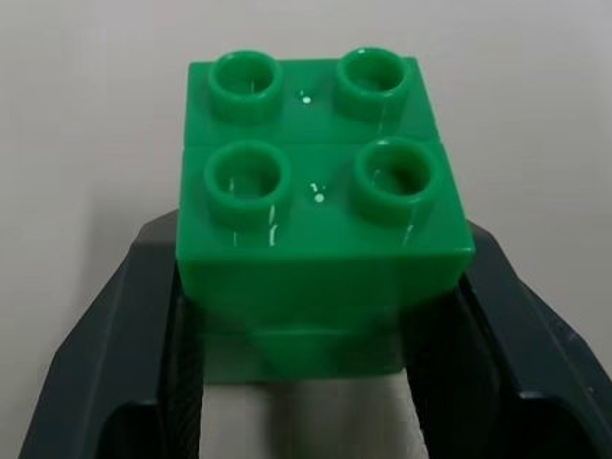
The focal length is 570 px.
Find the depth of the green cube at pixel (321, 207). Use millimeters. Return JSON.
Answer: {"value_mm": 70}
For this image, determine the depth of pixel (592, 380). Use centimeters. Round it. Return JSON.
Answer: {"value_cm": 6}
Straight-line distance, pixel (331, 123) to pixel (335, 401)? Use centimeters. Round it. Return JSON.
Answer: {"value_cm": 5}
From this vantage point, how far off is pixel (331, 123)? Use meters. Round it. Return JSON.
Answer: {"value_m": 0.08}
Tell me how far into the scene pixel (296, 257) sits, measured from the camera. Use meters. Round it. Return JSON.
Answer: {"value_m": 0.07}
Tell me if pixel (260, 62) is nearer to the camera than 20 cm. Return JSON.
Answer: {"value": true}
